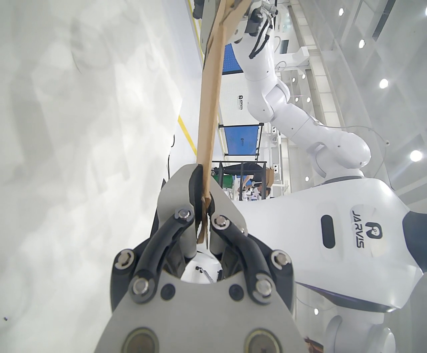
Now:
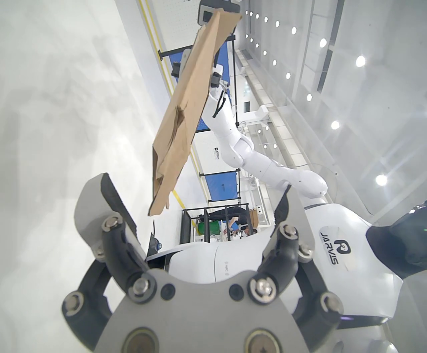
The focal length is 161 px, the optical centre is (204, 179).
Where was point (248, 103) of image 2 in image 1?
[286, 41]
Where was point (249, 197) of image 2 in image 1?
[267, 154]
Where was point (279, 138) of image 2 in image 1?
[315, 90]
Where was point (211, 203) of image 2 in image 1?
[227, 157]
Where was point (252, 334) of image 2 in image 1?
on the gripper
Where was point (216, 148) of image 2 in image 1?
[240, 96]
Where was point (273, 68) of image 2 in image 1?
[324, 0]
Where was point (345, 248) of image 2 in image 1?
[377, 233]
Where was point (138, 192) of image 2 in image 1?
[147, 141]
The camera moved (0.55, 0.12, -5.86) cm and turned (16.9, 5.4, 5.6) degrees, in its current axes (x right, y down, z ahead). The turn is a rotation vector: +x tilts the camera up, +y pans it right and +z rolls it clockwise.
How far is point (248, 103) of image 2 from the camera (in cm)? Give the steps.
Same point in image 1: (286, 41)
Lens distortion: too large to triangulate
Depth ~ 598.3 cm
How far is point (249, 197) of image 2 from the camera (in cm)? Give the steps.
Same point in image 1: (267, 154)
Lens distortion: small
Corrected for the turn = (267, 154) rotated by (-16.9, -5.4, -5.6) degrees = (249, 197)
Parallax in x = 249 - 249 = 0 px, too small to triangulate
Depth ~ 501.4 cm
